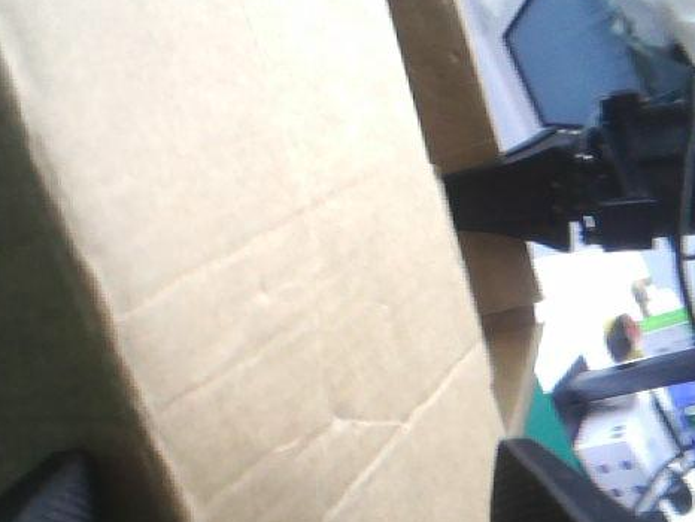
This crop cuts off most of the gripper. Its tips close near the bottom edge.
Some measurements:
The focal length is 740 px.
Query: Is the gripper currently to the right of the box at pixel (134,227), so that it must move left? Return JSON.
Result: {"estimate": true}
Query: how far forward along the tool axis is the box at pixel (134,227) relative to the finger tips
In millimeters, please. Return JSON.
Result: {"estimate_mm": 18}
